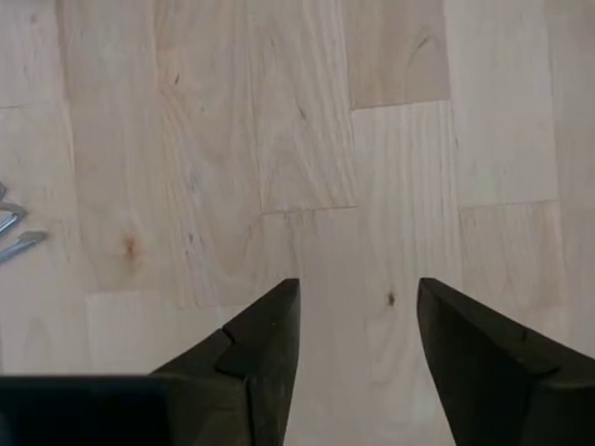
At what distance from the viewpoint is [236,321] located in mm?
79

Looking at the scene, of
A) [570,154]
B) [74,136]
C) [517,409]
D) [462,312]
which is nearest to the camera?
[517,409]

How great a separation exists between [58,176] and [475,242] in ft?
0.69

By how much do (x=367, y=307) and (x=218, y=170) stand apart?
9.9 centimetres

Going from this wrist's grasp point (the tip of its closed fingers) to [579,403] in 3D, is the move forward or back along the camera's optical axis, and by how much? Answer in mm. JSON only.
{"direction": "back", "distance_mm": 62}

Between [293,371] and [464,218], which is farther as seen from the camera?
[464,218]

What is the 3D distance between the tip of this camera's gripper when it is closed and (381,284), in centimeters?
8.6

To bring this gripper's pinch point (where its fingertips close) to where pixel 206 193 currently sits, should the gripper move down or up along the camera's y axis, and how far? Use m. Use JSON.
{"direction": "up", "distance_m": 0.034}

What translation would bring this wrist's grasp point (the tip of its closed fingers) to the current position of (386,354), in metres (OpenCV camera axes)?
(0.026, 0.044, 0.081)

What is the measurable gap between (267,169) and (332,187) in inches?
1.31

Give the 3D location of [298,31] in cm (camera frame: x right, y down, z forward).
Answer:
(0.0, -9.3, 19.6)

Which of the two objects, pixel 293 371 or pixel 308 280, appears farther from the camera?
pixel 308 280

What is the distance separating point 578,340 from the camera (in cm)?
18.0

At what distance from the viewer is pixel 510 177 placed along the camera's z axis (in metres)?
0.18

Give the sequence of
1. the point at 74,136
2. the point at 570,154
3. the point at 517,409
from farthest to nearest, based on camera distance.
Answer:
the point at 74,136, the point at 570,154, the point at 517,409

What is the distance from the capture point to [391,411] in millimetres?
189

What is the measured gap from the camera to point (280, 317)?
8.0cm

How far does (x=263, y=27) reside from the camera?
7.78 inches

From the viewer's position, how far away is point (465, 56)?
0.612 feet

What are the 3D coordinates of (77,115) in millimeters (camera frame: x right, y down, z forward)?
(-111, -54, 208)

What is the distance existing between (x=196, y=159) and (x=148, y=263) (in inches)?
2.25

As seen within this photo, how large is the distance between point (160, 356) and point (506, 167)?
19.2 cm

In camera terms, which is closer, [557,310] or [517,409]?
[517,409]

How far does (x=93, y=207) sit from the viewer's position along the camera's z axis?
0.21 meters

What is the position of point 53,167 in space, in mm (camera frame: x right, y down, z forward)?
(-124, -28, 209)

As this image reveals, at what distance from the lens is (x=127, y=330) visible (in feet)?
0.67
